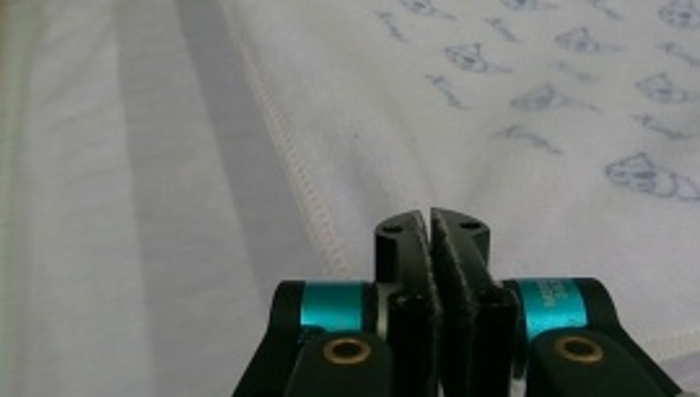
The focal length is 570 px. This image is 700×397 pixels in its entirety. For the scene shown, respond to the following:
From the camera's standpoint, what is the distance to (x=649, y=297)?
189mm

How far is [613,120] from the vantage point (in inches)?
9.71

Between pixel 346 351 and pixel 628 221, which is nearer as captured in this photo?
pixel 346 351

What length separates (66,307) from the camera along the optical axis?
21.2 centimetres

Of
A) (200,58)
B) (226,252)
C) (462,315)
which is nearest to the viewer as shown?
(462,315)

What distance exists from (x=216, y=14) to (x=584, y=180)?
0.231 m

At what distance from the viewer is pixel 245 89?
0.291 metres

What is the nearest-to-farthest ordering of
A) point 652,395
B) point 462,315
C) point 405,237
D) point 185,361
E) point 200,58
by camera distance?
point 652,395, point 462,315, point 405,237, point 185,361, point 200,58

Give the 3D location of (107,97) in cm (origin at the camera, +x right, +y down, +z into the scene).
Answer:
(-12.4, -5.1, 29.6)

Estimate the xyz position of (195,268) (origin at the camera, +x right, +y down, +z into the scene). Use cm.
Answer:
(-5.9, 2.7, 21.8)

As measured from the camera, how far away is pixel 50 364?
0.196 m

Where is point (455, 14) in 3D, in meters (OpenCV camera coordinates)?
(0.056, -0.097, 0.305)

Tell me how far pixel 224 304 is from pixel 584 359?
0.527ft

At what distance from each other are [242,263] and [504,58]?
162 millimetres

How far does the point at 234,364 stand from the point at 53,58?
22.8 cm

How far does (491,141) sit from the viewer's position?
237mm

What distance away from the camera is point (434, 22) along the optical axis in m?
0.299

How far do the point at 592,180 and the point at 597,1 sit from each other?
144 millimetres

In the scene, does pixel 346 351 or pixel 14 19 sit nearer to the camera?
pixel 346 351

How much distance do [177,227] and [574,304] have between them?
18.5 cm

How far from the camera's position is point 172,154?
0.263m

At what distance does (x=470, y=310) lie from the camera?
0.258 ft

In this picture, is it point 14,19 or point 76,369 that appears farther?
point 14,19
